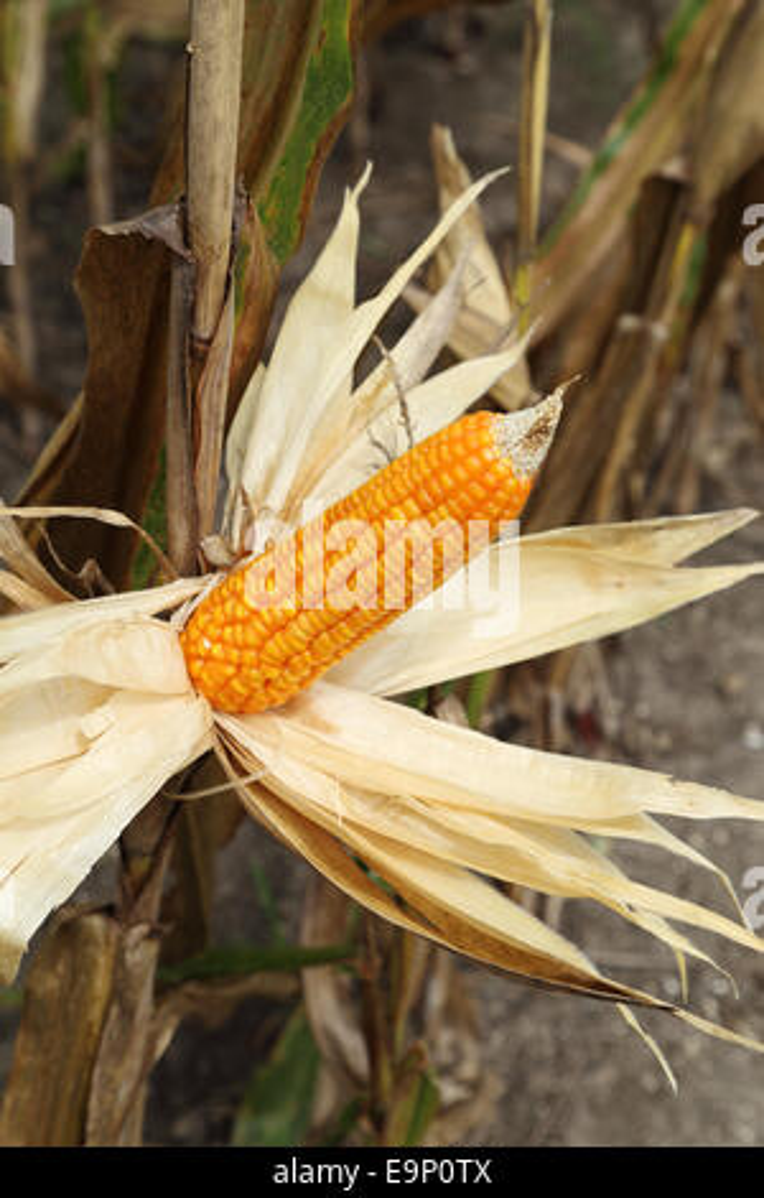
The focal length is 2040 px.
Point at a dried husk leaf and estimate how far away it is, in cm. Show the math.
Location: (327, 353)
Edge pixels: (250, 498), (495, 172)
Apparent size = sqrt((495 - 250)^2 + (498 - 172)^2) = 408 px
Physical size ≈ 15.3 cm
Distance from the camera = focal length * physical size / apparent size = 2040 * 15.3 / 408 = 76.5 cm
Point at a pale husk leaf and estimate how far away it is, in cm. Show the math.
Location: (424, 885)
Edge pixels: (225, 722), (658, 1003)
Apparent size = sqrt((658 - 225)^2 + (1003 - 722)^2) = 516 px
Physical size ≈ 18.5 cm
Distance from the camera = focal length * physical size / apparent size = 2040 * 18.5 / 516 = 73.1 cm
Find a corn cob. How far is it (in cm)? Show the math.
Location: (360, 562)
Edge pixels: (197, 686), (558, 409)
Apparent size = sqrt((558 - 197)^2 + (686 - 409)^2) = 455 px
Physical size ≈ 15.6 cm
Distance from the camera = focal length * physical size / apparent size = 2040 * 15.6 / 455 = 69.9 cm
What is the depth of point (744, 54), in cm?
103.8
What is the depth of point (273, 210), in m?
0.766
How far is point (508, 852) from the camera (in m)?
0.741
